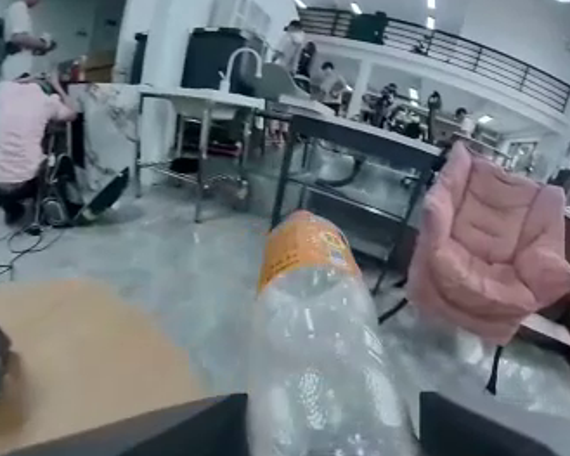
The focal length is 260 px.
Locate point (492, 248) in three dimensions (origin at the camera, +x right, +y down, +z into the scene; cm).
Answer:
(93.4, 6.8, 95.8)

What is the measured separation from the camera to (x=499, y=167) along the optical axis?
1030mm

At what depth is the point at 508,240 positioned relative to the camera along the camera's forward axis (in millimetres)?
936

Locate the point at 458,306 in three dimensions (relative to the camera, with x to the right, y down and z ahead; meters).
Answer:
(0.607, 0.265, 0.767)

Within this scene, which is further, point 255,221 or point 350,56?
point 350,56

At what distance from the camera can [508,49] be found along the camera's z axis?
4246 millimetres

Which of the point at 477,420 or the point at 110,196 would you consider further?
the point at 110,196

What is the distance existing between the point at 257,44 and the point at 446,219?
6.883 feet

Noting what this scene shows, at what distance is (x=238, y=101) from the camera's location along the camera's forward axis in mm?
1588

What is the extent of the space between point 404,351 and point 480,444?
42.55 inches

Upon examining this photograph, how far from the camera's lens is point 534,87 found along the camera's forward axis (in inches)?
165.83

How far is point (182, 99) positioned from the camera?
1.526 metres

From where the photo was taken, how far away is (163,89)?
1555 mm

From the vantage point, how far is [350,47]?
5990mm

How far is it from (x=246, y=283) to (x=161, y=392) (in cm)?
61.2

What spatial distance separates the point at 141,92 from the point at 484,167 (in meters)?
2.068

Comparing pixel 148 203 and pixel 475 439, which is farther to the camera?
pixel 148 203
